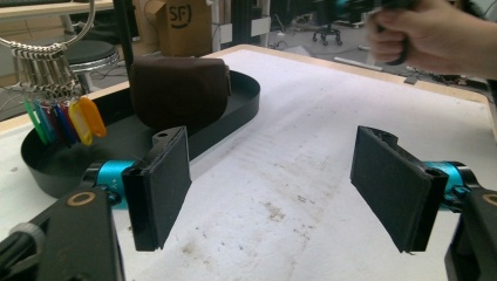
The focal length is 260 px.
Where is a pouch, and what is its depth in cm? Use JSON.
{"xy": [179, 89], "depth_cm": 28.1}
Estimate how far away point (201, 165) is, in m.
0.267
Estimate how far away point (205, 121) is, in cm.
30.9
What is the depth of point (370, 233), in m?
0.205
